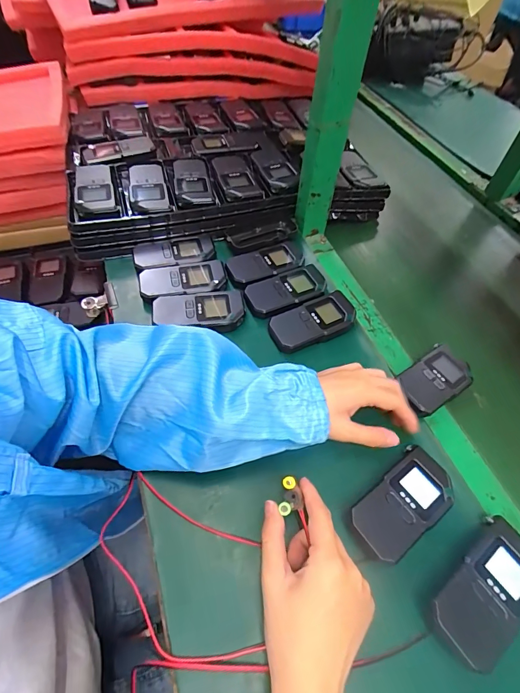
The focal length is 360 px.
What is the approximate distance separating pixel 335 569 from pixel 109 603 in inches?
14.07

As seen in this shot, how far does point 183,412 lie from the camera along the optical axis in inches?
14.17

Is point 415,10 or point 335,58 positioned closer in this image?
point 335,58

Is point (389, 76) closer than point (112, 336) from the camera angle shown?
No

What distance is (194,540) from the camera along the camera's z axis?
0.33 metres

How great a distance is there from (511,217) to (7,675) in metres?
0.87

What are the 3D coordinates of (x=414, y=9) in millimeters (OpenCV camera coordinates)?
(386, -845, 899)

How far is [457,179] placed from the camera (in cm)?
70.1

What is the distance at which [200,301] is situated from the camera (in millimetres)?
466

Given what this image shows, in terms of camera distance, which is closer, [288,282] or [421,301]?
[288,282]

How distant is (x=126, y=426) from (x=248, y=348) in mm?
178

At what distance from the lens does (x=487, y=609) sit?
0.938 feet

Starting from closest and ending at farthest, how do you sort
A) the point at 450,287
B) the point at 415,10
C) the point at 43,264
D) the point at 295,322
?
1. the point at 295,322
2. the point at 43,264
3. the point at 450,287
4. the point at 415,10

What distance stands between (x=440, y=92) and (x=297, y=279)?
0.85 meters

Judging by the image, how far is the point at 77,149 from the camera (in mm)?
596

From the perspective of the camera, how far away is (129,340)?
1.285ft

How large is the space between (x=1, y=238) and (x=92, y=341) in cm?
43.6

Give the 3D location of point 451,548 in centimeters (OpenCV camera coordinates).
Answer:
(17.9, 18.8, 33.4)

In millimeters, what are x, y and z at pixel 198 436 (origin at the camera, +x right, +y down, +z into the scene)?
(-57, 83, 329)

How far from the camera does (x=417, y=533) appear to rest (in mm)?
317

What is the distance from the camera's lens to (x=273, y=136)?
0.66 metres

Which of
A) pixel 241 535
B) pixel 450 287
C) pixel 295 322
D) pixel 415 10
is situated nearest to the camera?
pixel 241 535

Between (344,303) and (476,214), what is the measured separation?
415 mm
